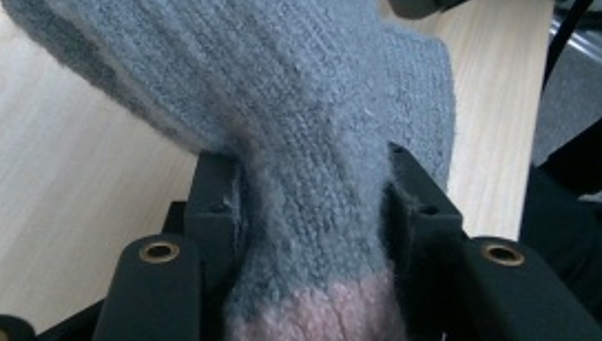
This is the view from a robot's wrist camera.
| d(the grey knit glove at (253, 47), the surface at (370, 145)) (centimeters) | 2.7 |
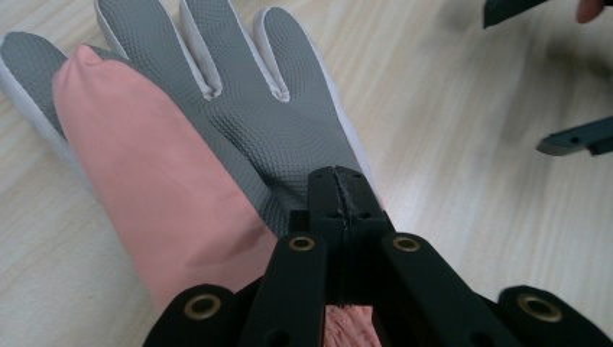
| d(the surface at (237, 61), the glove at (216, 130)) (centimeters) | 4.5 |
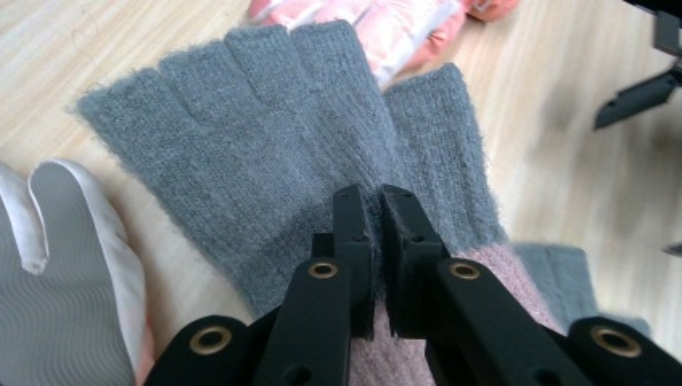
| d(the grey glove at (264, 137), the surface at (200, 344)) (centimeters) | 7.3 |
